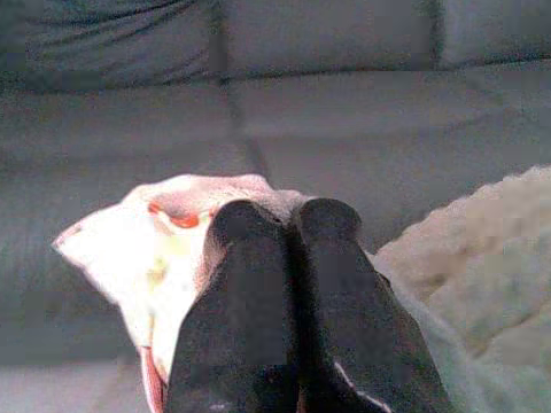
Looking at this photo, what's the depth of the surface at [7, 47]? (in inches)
36.9 inches
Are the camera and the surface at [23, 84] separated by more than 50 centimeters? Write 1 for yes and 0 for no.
1
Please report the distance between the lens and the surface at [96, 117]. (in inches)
34.5 inches
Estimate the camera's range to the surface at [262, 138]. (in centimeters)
85.0 centimeters
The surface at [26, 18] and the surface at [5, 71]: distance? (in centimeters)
12.5 centimeters
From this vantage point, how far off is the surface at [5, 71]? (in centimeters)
95.8 centimeters
